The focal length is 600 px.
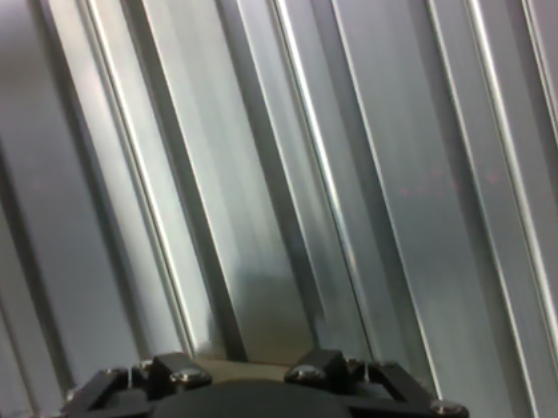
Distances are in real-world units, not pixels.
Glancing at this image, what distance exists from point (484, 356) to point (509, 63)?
0.132 m

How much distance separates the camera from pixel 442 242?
0.903 ft

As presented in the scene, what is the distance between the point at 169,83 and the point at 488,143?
0.472 feet

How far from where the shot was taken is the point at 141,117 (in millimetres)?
268

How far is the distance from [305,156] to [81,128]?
10.2 centimetres

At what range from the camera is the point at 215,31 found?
0.863ft

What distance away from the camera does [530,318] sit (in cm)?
28.0

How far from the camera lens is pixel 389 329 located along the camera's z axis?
0.920 ft

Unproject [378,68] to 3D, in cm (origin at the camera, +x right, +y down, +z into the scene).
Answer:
(4.4, -6.2, 26.5)

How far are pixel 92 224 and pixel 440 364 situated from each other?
17.2cm

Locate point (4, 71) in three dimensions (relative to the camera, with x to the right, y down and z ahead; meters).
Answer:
(-0.123, -0.062, 0.265)

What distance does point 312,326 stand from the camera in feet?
0.919

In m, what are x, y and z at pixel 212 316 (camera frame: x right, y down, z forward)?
(-0.031, 0.050, 0.279)

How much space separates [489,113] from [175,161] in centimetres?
14.1

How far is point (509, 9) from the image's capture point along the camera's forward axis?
26.2 cm

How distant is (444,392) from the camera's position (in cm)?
28.3

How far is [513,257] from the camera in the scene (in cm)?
27.6

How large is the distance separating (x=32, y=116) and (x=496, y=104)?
20.7 centimetres
